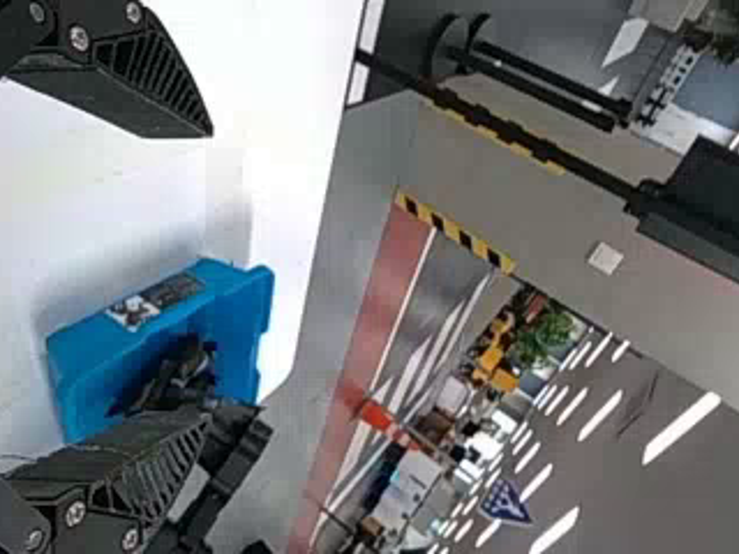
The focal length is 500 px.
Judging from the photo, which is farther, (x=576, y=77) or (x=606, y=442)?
(x=606, y=442)

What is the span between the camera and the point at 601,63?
225.74 inches

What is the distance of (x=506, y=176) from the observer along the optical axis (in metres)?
2.46

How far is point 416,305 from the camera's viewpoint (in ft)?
15.54

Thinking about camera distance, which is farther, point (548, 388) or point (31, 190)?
point (548, 388)

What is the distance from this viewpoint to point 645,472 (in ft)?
15.74

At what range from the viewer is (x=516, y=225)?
8.338ft

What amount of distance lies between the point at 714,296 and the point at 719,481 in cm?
229.6

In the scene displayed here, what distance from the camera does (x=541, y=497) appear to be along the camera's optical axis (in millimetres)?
6746

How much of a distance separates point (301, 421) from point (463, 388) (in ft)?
19.56

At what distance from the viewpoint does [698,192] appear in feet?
4.56

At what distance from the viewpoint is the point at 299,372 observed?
10.664 ft

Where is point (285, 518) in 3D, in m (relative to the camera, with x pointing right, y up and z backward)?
(-0.906, -2.611, -5.424)

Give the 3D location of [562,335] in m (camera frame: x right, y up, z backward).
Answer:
(3.634, -1.112, -9.255)

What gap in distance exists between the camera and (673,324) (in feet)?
7.46

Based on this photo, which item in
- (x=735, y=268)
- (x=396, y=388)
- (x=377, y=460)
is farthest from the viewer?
(x=377, y=460)

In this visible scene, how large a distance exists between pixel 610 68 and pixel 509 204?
5.11m

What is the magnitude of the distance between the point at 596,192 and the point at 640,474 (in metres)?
3.88

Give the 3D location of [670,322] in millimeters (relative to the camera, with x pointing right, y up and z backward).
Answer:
(1416, -212, -2277)

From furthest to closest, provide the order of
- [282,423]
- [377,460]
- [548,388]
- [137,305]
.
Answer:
1. [548,388]
2. [377,460]
3. [282,423]
4. [137,305]

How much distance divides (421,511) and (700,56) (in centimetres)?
1095.9

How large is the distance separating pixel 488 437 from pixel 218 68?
975.8 cm

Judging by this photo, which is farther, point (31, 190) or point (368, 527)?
point (368, 527)
